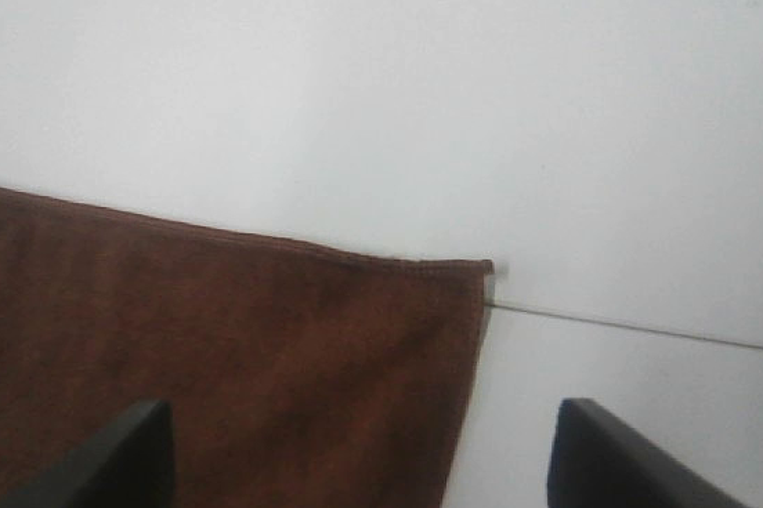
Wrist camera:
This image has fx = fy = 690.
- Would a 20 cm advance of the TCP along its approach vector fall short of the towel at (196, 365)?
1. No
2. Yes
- 1
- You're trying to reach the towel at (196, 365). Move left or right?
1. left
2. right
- 1
